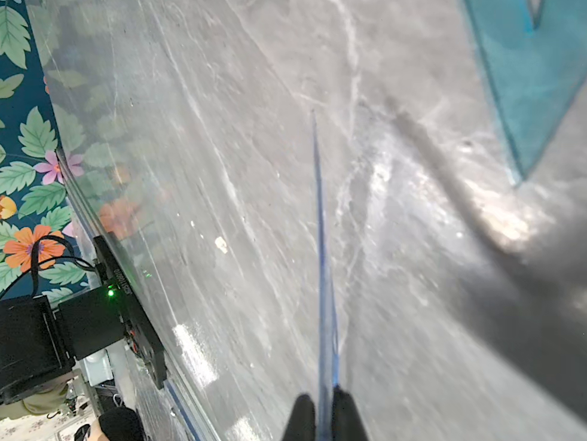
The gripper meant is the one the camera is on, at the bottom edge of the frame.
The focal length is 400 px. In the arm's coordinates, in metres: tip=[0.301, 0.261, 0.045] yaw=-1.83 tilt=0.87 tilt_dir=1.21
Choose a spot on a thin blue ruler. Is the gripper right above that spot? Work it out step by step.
Thin blue ruler: at (320, 242)
Going straight down, the gripper lands at: (412, 338)
Gap right in the picture ≈ -0.040 m
Gap up in the picture ≈ 0.013 m
Picture right, in the arm's axes = (cos(yaw), sin(yaw)) = (cos(-1.83), sin(-1.83)) = (-0.256, -0.967)
Picture up, in the arm's axes = (-sin(yaw), cos(yaw)) = (0.967, -0.256)
Move = gap right × picture right + gap up × picture up = -0.040 × (-0.256, -0.967) + 0.013 × (0.967, -0.256) = (0.023, 0.035) m
Goal = tip + move = (0.301, 0.261) + (0.023, 0.035) = (0.324, 0.296) m
Length of the move = √(0.023² + 0.035²) = 0.042 m
Lined up (within 0.02 m)? 0.042 ≥ 0.02, so no
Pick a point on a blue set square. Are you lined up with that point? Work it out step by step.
Blue set square: at (544, 23)
Going straight down, the gripper lands at: (412, 338)
Gap right in the picture ≈ 0.021 m
Gap up in the picture ≈ 0.081 m
Picture right, in the arm's axes = (cos(yaw), sin(yaw)) = (cos(-1.83), sin(-1.83)) = (-0.256, -0.967)
Picture up, in the arm's axes = (-sin(yaw), cos(yaw)) = (0.967, -0.256)
Move = gap right × picture right + gap up × picture up = 0.021 × (-0.256, -0.967) + 0.081 × (0.967, -0.256) = (0.073, -0.041) m
Goal = tip + move = (0.301, 0.261) + (0.073, -0.041) = (0.374, 0.220) m
Length of the move = √(0.073² + (-0.041)²) = 0.084 m
Lined up (within 0.02 m)? 0.084 ≥ 0.02, so no
